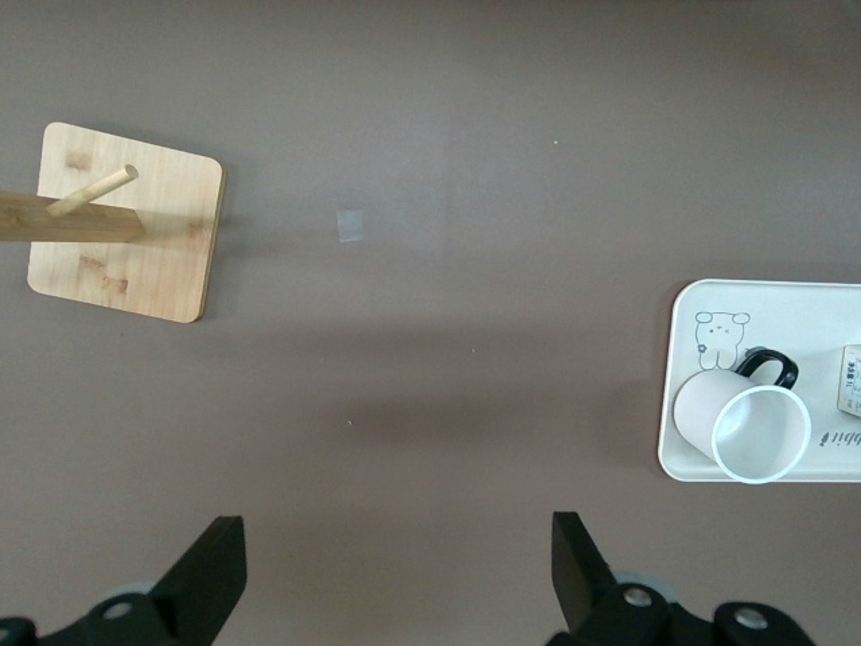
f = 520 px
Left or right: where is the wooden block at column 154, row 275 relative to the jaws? left
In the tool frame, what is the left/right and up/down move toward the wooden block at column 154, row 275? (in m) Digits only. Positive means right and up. [-0.26, 0.08]
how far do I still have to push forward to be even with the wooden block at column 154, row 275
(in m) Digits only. 0.34
